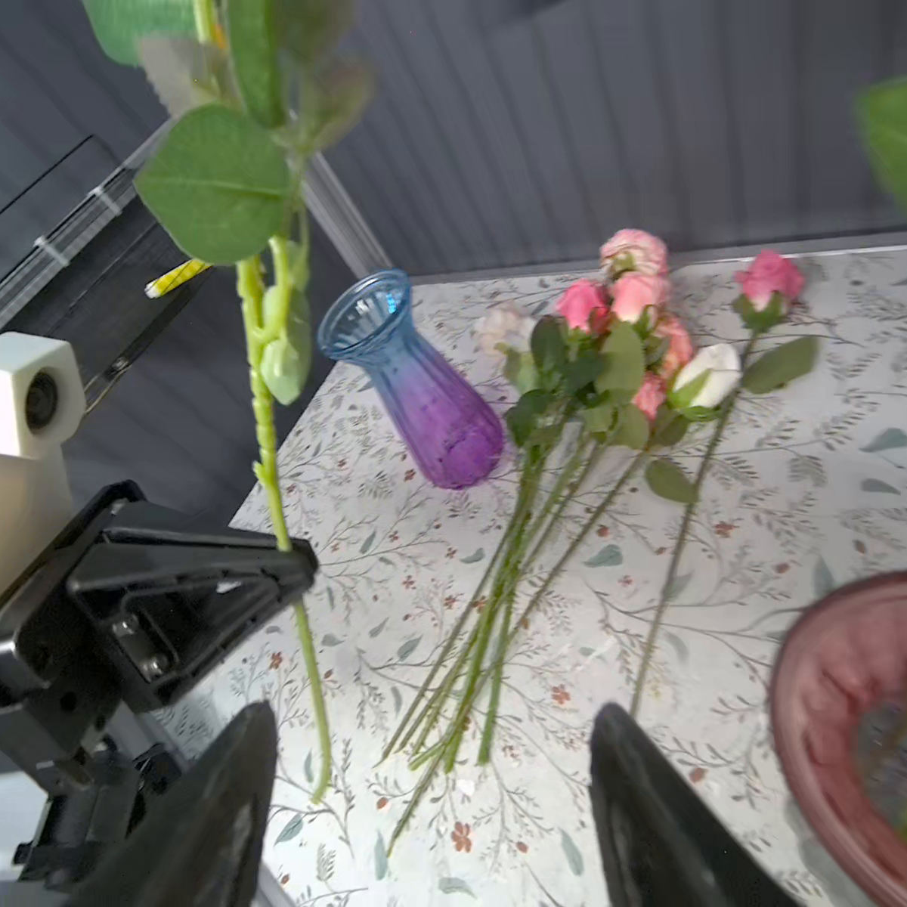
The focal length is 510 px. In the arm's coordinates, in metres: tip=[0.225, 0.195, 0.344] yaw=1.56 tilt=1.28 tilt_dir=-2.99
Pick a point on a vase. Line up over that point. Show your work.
Vase: at (446, 423)
Going straight down, the gripper lands at: (692, 891)
Offset right in the picture: about -0.107 m
Offset up in the picture: about 0.342 m
Picture right, in the arm's axes = (cos(yaw), sin(yaw)) = (cos(1.56), sin(1.56)) = (0.011, 1.000)
Picture up, in the arm's axes = (-sin(yaw), cos(yaw)) = (-1.000, 0.011)
Move = offset right * picture right + offset up * picture up = -0.107 * (0.011, 1.000) + 0.342 * (-1.000, 0.011) = (-0.343, -0.103) m
Target = tip + move = (0.225, 0.195) + (-0.343, -0.103) = (-0.118, 0.092) m
Length of the move = sqrt((-0.343)^2 + (-0.103)^2) = 0.358 m
Already lined up (within 0.02 m)? 0.358 >= 0.02, so no
